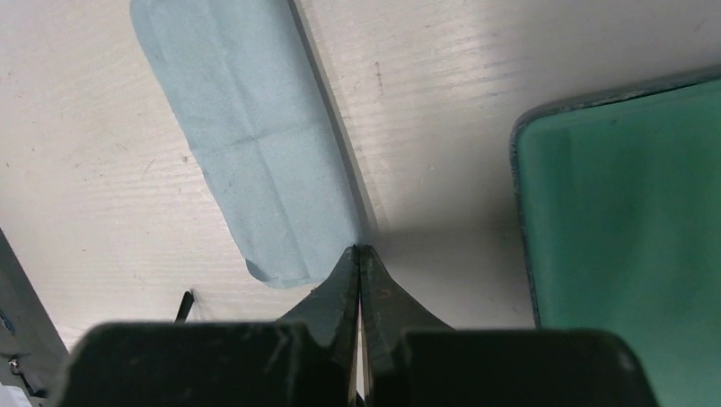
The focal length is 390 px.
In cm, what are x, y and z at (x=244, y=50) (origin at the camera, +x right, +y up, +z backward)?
(-4.3, 5.6, -14.2)

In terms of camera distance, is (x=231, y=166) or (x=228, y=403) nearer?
(x=228, y=403)

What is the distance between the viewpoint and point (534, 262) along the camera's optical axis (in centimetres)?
12.1

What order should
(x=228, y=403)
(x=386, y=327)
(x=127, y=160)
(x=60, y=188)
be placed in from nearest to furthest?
(x=228, y=403), (x=386, y=327), (x=127, y=160), (x=60, y=188)

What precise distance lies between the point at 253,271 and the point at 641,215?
0.15m

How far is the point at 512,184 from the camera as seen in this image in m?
0.13

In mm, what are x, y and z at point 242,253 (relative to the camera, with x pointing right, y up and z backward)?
(-55, -23, -180)

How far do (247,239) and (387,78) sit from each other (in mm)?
96

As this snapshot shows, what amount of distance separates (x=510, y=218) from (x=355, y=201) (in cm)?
5.7

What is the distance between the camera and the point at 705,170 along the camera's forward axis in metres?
0.11

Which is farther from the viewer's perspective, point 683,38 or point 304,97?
point 304,97

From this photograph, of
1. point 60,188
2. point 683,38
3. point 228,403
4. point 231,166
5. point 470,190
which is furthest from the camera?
point 60,188

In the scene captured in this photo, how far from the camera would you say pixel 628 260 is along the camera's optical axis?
4.75 inches

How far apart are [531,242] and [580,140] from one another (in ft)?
0.11

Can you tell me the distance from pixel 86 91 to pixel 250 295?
4.83 inches

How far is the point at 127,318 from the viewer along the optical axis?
23.3cm

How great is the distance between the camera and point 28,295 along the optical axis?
266mm

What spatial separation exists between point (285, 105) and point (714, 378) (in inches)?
6.78

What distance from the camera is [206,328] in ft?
0.11

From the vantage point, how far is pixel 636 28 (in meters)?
0.10

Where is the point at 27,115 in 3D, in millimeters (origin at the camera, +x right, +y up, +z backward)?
(-174, 46, -200)

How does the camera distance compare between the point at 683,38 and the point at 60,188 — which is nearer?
the point at 683,38

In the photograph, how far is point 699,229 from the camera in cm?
11.1
